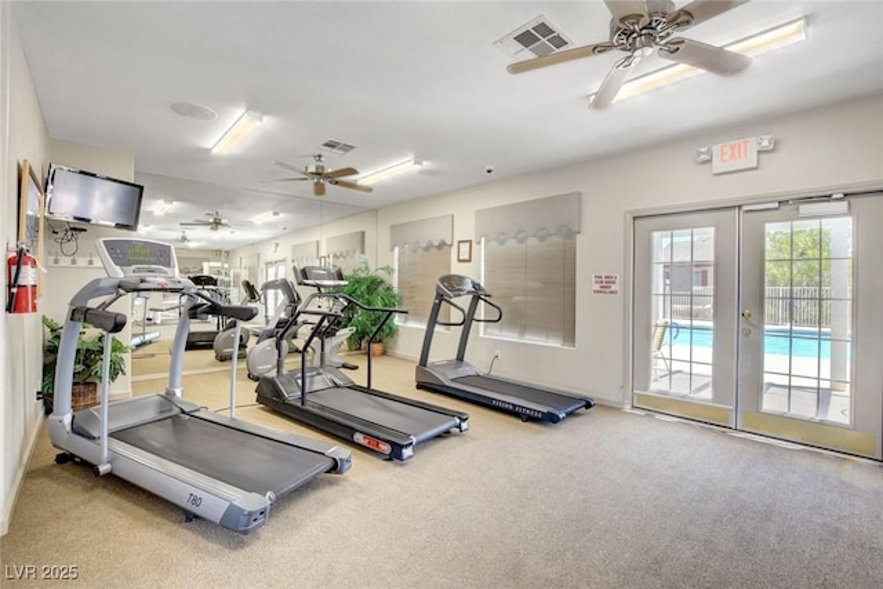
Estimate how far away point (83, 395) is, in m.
4.055
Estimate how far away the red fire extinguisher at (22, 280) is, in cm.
232.4
